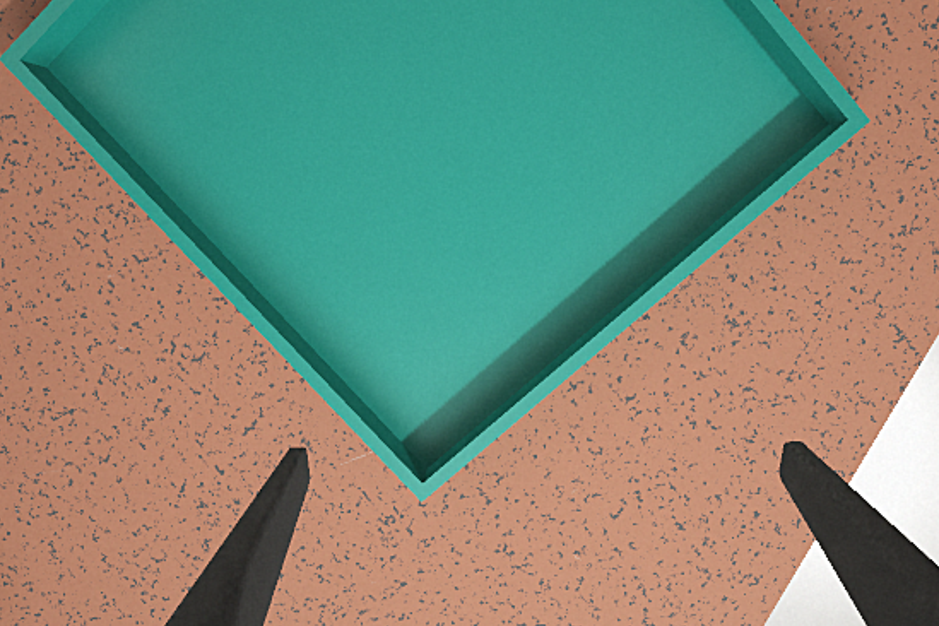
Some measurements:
How should I move — left/right, up/down — so the gripper aims at the tray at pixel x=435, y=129? A rough figure will do.
I'd say 3 centimetres left and 2 centimetres up.
left or right of the jaws: the spot at pixel x=255, y=358
It's left for the spot at pixel x=255, y=358.
To reach the spot at pixel x=437, y=124, how far do I go left or right, up or down, forward or back? A rough figure will do.
3 centimetres left, 2 centimetres up and 25 centimetres forward to get there.
Compute the x-y correction (gripper frame, no approach) needed to point the gripper at the spot at pixel x=657, y=23. A rough figure will do.
Go 7 centimetres right and 7 centimetres up.
How far ahead of the fingertips is the tray, measured along the gripper's pointing direction? A rough figure will do.
Approximately 25 centimetres.
